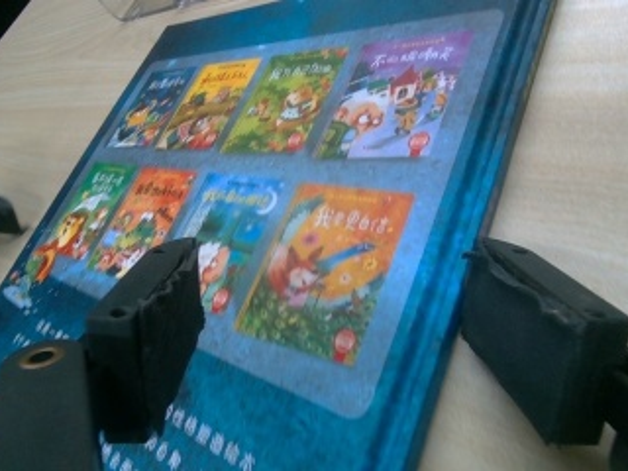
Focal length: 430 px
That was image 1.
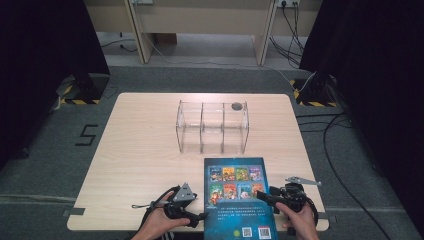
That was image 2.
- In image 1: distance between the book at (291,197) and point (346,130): 0.033 m
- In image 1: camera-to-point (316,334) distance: 0.129 m
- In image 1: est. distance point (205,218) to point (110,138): 0.116 m
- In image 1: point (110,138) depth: 0.247 m
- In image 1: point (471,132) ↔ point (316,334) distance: 0.081 m
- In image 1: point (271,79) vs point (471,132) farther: point (271,79)
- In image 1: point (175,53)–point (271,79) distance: 0.096 m
